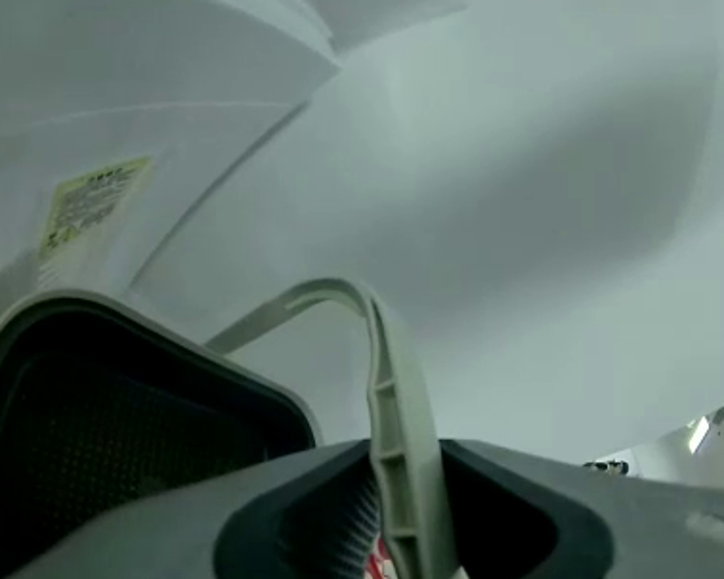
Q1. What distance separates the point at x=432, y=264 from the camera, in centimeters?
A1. Estimated at 32.1 centimeters.

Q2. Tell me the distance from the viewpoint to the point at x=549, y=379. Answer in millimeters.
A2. That's 403 millimeters.

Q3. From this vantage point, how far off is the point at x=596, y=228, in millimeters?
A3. It's 255 millimeters away.

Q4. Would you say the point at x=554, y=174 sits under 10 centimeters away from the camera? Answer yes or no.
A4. No

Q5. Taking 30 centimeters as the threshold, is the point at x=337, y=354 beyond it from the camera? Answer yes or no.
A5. Yes

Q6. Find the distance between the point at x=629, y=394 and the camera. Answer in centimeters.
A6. I'd estimate 40.2 centimeters.

